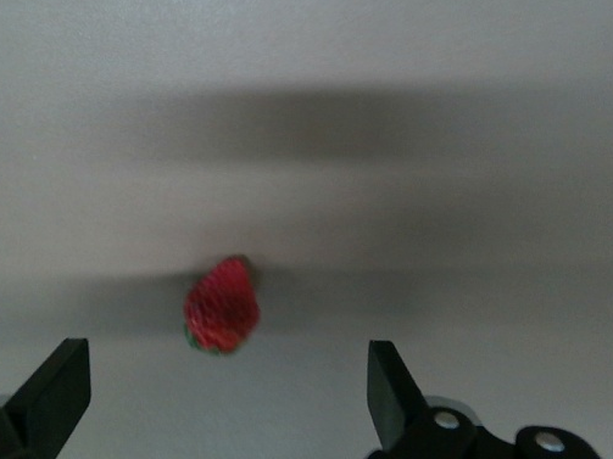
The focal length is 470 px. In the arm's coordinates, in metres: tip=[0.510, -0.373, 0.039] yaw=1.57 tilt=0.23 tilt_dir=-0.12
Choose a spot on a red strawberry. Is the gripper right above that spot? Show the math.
Red strawberry: pixel (222, 307)
Where the gripper would land: (235, 305)
Error right in the image ≈ -0.006 m
Error up in the image ≈ 0.000 m
Image right, in the arm's axes = (cos(yaw), sin(yaw)) = (cos(1.57), sin(1.57)) = (0.001, 1.000)
Image up, in the arm's axes = (-sin(yaw), cos(yaw)) = (-1.000, 0.001)
Move = error right × image right + error up × image up = -0.006 × (0.001, 1.000) + 0.000 × (-1.000, 0.001) = (0.000, -0.006) m
Goal = tip + move = (0.510, -0.373) + (0.000, -0.006) = (0.510, -0.379) m
Length of the move = √(0.000² + (-0.006)²) = 0.006 m
Lined up (within 0.02 m)? 0.006 < 0.02, so yes
